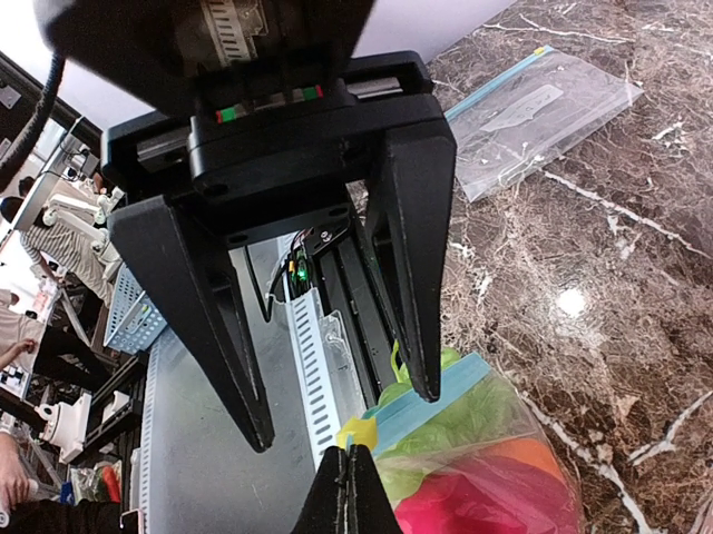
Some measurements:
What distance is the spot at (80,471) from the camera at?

Around 0.925 meters.

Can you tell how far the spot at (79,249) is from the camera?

Its depth is about 2.302 meters.

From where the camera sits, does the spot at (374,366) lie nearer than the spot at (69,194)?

yes

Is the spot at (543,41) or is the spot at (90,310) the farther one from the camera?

The farther one is the spot at (90,310).

